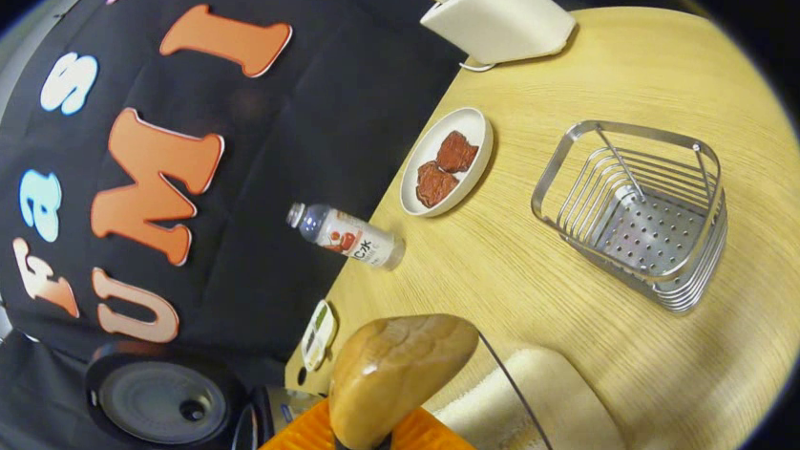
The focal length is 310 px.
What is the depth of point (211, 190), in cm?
63.4
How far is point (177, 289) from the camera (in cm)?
72.2
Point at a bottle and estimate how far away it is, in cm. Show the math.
Location: (342, 233)
Opposite edges: (289, 212), (401, 257)
Apparent size = √((401 − 289)² + (257 − 212)²) = 121 px
True size ≈ 19.2 cm
Depth = focal length × true size / apparent size = 310 × 19.2 / 121 = 49.2 cm
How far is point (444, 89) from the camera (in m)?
0.591
